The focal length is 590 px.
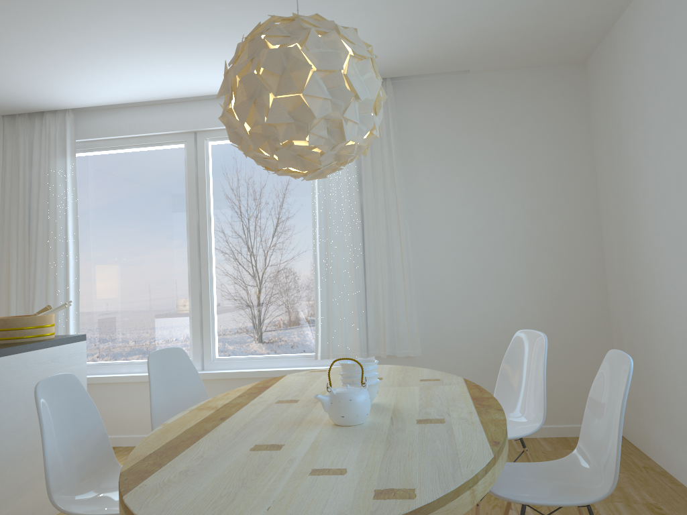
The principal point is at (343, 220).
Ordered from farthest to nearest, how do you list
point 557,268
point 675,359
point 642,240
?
point 557,268, point 642,240, point 675,359

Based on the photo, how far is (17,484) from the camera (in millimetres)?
2973

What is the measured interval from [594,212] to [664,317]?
1.19 metres

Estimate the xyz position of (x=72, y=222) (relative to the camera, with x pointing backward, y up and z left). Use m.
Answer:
(-4.81, -0.02, 2.19)

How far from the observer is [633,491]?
3.13m

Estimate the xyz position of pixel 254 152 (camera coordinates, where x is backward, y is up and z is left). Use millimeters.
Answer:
(-2153, 245, 322)

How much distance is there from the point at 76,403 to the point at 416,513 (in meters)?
1.61

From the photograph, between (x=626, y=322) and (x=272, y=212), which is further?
(x=272, y=212)

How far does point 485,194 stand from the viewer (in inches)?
175

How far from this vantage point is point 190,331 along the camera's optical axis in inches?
186

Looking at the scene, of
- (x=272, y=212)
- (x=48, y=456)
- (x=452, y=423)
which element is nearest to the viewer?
(x=452, y=423)

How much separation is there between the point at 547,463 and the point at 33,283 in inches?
162

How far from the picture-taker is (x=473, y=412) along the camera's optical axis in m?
2.01

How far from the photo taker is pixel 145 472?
1.54 m

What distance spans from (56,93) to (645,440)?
15.5ft

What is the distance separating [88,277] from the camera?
192 inches

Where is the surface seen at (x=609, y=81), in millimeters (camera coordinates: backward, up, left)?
(-3926, 917, -1759)

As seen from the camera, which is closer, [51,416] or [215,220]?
[51,416]

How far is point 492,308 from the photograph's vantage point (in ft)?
14.3

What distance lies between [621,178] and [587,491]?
241 centimetres

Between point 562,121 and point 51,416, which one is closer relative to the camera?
point 51,416

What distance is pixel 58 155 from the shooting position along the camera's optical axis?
4842 millimetres

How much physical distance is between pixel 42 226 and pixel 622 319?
4.42m
